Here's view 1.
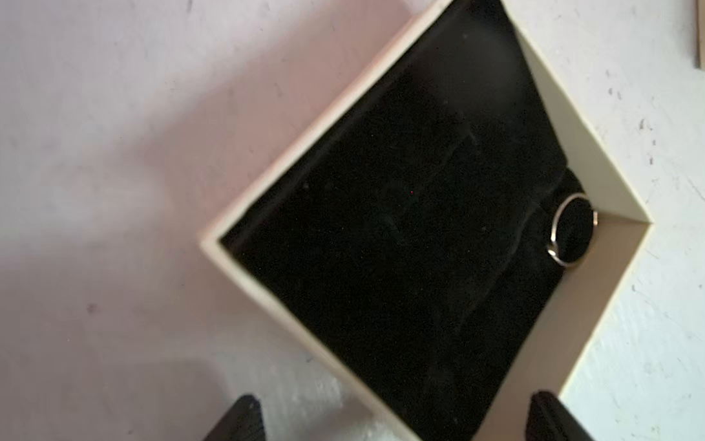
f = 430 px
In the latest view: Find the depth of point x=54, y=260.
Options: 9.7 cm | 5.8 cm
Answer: 9.7 cm
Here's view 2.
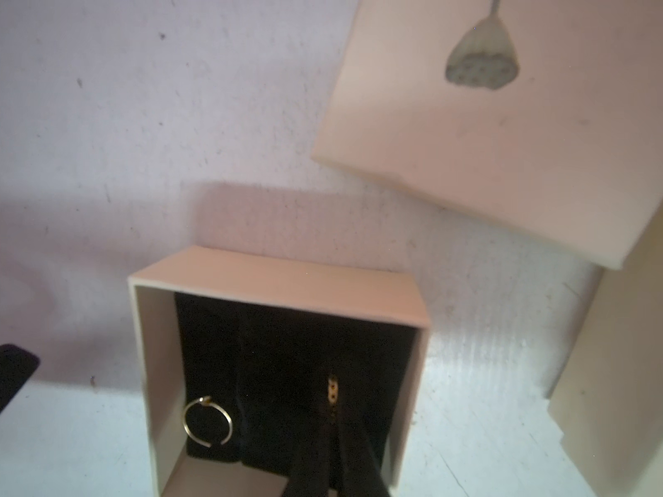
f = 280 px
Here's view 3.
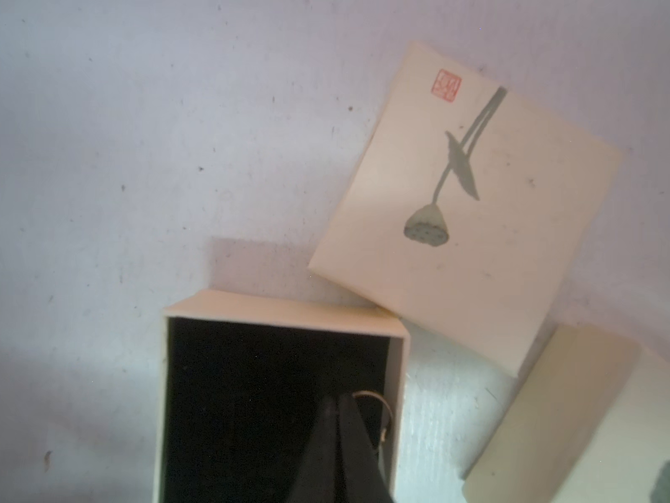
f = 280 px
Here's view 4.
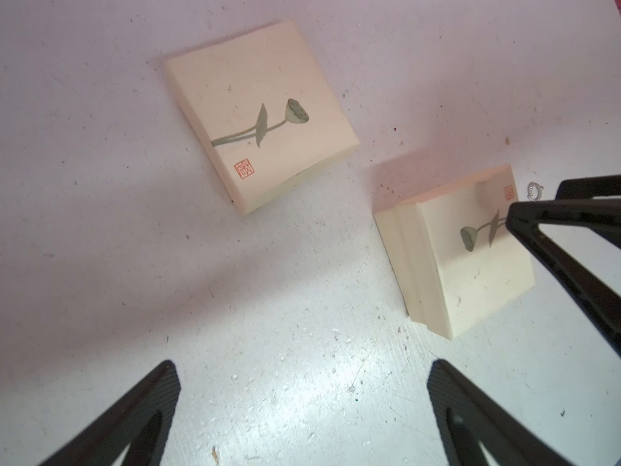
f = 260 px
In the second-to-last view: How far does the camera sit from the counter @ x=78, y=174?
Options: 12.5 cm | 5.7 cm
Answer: 12.5 cm
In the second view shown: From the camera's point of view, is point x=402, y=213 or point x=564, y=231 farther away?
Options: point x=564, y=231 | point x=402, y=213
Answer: point x=402, y=213
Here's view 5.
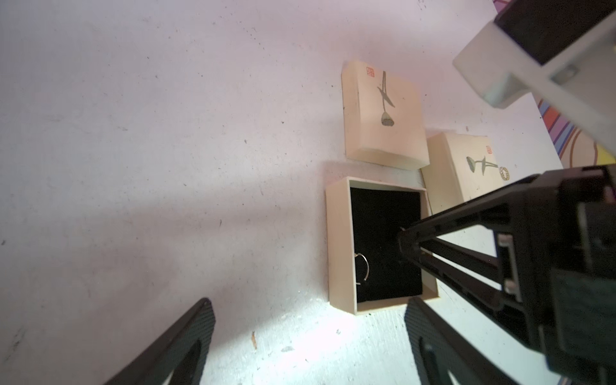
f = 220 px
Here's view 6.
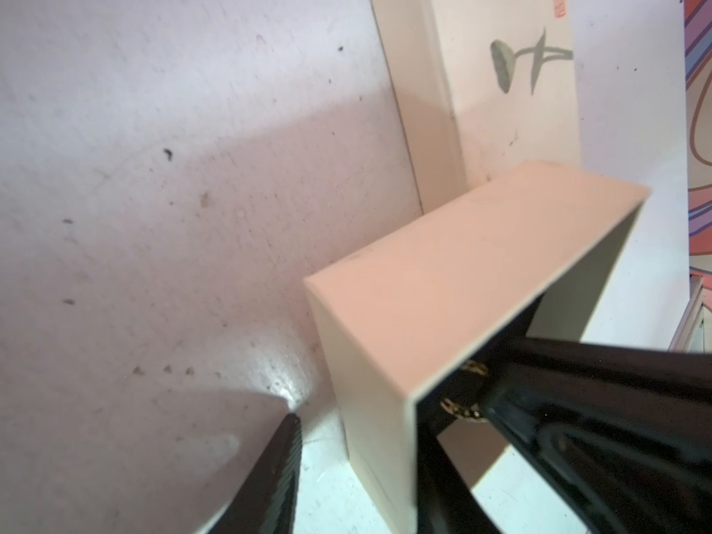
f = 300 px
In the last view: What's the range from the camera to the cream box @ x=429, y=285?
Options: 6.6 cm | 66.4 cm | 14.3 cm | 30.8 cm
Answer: 6.6 cm
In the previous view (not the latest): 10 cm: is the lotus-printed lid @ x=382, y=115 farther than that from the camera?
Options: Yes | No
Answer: Yes
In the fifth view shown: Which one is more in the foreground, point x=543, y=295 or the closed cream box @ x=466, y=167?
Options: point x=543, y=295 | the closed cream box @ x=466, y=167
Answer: point x=543, y=295
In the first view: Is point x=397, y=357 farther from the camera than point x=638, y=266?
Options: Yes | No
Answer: No
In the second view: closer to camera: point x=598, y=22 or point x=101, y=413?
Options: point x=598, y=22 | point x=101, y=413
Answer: point x=598, y=22
